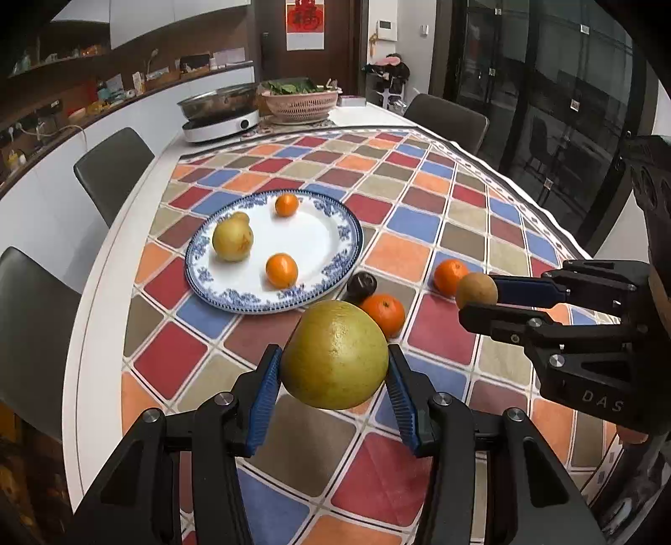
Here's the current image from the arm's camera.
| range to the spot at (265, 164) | 0.469 m |
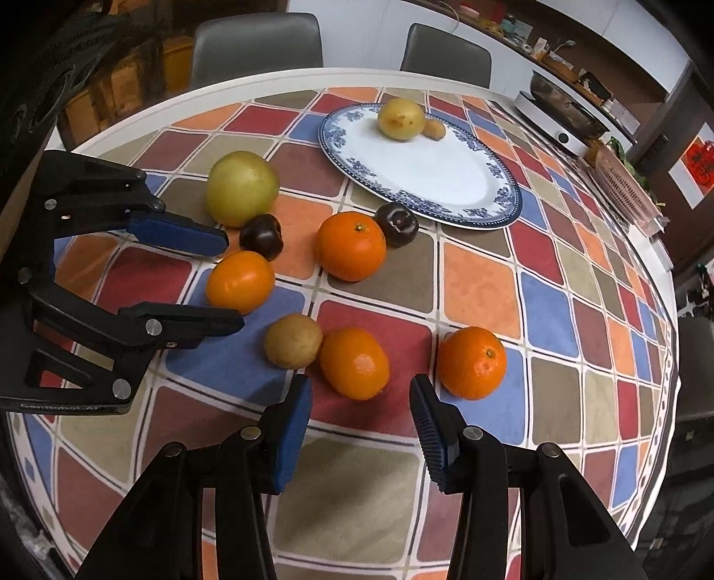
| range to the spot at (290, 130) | 0.229 m |
